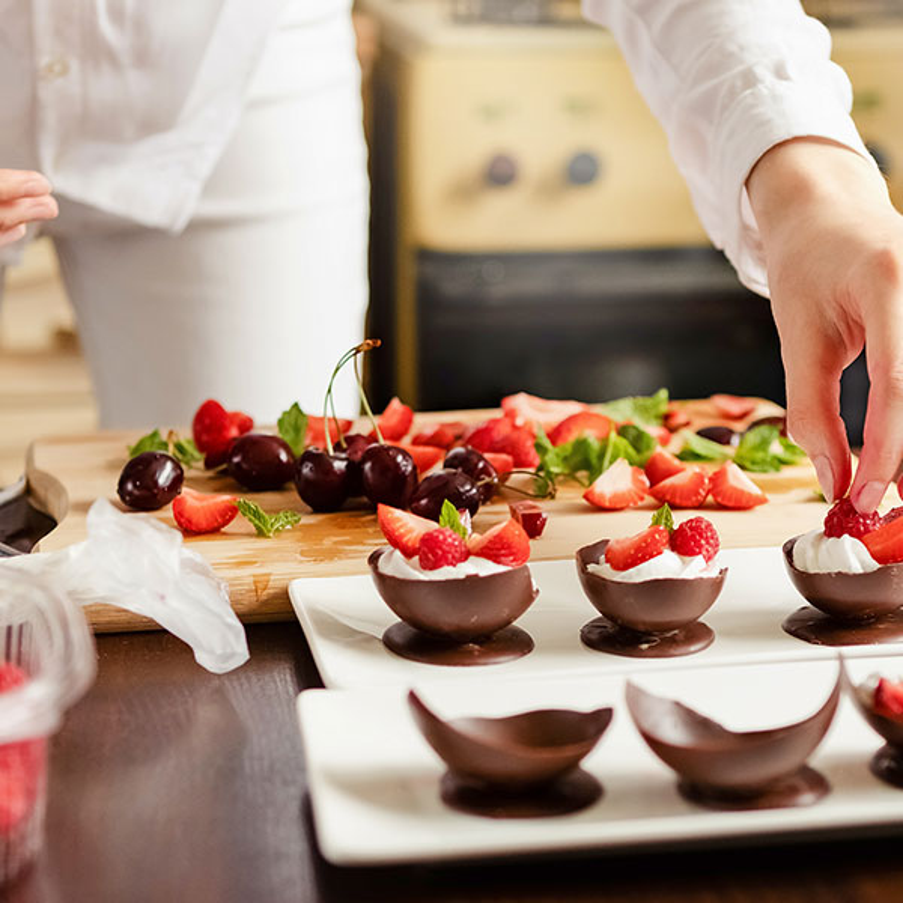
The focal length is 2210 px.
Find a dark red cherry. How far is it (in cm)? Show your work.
Location: (261, 462)
Endpoints: (228, 458), (294, 467)
Size in pixels = √((294 − 228)² + (467 − 458)²) = 67 px
Real size ≈ 2.8 cm
Depth = focal length × real size ÷ size in pixels = 2210 × 2.8 ÷ 67 = 92.4 cm
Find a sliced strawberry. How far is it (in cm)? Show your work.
Location: (538, 410)
Endpoints: (501, 408), (584, 410)
Size in pixels = √((584 − 501)² + (410 − 408)²) = 83 px
Real size ≈ 3.9 cm
Depth = focal length × real size ÷ size in pixels = 2210 × 3.9 ÷ 83 = 103.8 cm
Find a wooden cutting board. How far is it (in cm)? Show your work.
Location: (357, 529)
Endpoints: (44, 541), (820, 510)
Size in pixels = √((820 − 44)² + (541 − 510)²) = 777 px
Real size ≈ 31.8 cm
Depth = focal length × real size ÷ size in pixels = 2210 × 31.8 ÷ 777 = 90.4 cm
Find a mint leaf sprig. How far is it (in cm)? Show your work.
Location: (265, 519)
Endpoints: (238, 509), (294, 525)
Size in pixels = √((294 − 238)² + (525 − 509)²) = 58 px
Real size ≈ 2.3 cm
Depth = focal length × real size ÷ size in pixels = 2210 × 2.3 ÷ 58 = 87.6 cm
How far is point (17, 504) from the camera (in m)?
0.98
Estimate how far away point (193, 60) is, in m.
1.02
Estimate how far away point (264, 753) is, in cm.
67.9
